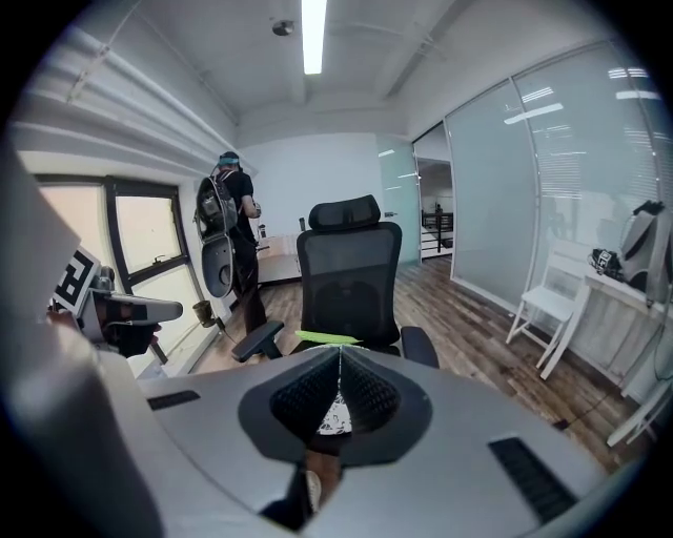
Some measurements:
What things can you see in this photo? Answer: There is a black mesh office chair, a white folding chair, a person with a backpack, a grey bag, windows, glass panels and a ceiling light.
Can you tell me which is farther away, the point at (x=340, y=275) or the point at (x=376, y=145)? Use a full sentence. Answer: Measured from the camera, the farther of the point at (x=340, y=275) and the point at (x=376, y=145) is the point at (x=376, y=145).
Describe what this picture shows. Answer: A wide-angle view over a grey gripper shows a black office chair in a bright room with a wooden floor, with a person wearing a backpack standing near the far wall.
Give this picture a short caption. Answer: Gripper view of an office chair
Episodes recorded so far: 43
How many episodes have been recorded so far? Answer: So far, 43 episodes have been recorded.
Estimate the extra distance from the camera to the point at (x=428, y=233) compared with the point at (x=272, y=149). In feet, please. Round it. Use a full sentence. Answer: Seen from the camera, the point at (x=428, y=233) lies further off than the point at (x=272, y=149) by about 3 ft.
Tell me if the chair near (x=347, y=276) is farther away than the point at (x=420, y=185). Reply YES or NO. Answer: NO.
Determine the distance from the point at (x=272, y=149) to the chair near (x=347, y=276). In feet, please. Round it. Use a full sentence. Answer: A string stretched from the point at (x=272, y=149) to the chair near (x=347, y=276) would measure 9 ft.
